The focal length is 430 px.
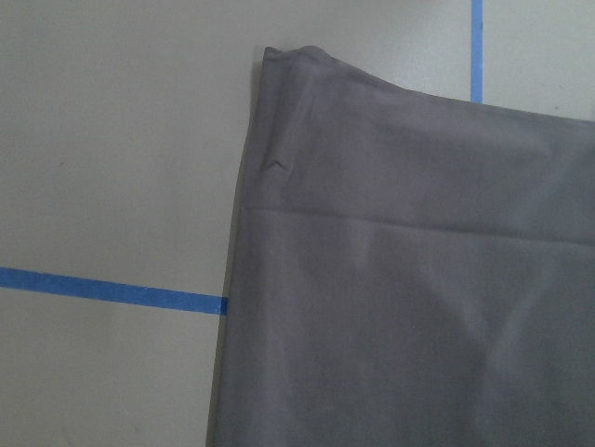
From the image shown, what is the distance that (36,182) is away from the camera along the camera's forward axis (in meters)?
0.24

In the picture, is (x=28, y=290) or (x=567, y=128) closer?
(x=28, y=290)

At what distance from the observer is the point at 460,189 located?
0.987ft

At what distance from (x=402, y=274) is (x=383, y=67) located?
0.15 meters

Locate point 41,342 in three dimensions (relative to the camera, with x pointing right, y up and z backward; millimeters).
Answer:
(-131, -59, -220)

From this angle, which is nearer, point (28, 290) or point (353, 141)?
point (28, 290)

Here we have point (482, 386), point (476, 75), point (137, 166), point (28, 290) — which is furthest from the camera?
point (476, 75)

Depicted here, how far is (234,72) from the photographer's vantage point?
0.28 meters

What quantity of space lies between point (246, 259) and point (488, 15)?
0.28 metres

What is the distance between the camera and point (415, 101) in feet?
1.01

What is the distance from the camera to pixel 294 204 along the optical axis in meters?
0.27

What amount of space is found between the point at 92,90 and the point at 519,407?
32.8cm

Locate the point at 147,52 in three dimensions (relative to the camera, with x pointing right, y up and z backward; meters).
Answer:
(-0.094, 0.108, -0.269)

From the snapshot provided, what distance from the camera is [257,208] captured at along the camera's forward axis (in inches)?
10.29

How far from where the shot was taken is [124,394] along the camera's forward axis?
0.22m

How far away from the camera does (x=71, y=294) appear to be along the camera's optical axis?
228mm

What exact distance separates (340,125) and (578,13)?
0.26m

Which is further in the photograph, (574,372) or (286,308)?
(574,372)

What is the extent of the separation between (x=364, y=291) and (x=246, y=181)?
0.10 metres

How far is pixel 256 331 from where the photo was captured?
24.5 centimetres

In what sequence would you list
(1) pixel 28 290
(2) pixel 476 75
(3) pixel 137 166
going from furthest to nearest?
(2) pixel 476 75 > (3) pixel 137 166 > (1) pixel 28 290

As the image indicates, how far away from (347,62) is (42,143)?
20.0cm

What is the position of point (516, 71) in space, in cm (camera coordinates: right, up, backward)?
(17.2, 12.2, -33.9)
